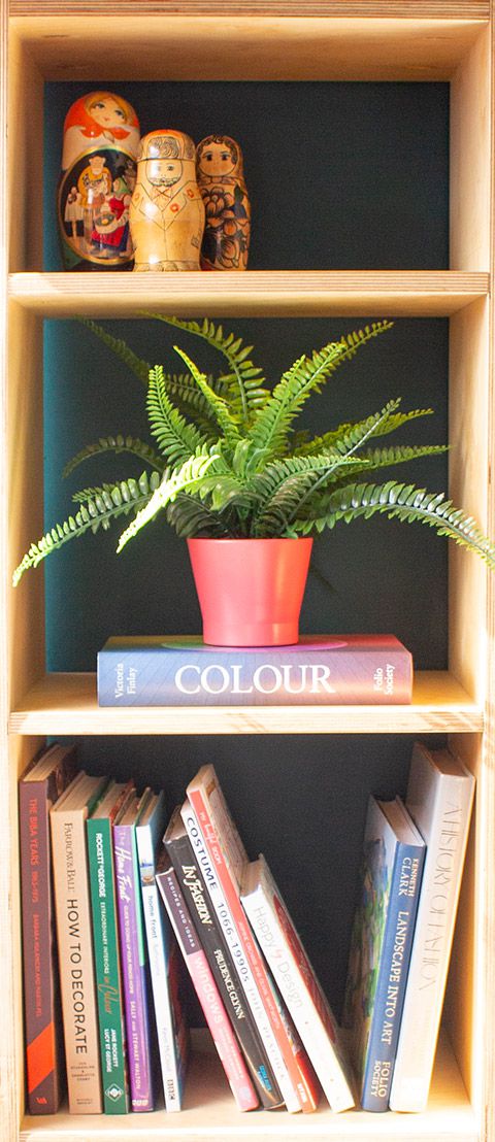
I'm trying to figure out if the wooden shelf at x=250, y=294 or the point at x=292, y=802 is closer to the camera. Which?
wooden shelf at x=250, y=294
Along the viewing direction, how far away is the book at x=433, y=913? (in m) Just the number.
1.45
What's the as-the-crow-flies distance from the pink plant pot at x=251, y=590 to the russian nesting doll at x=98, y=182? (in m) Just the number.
0.37
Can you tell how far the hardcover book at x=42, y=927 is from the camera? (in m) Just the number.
1.45
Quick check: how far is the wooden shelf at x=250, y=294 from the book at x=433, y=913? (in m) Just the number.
0.54
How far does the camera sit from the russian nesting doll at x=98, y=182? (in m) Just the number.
1.47
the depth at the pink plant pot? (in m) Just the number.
1.44
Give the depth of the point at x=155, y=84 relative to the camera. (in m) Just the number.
1.62
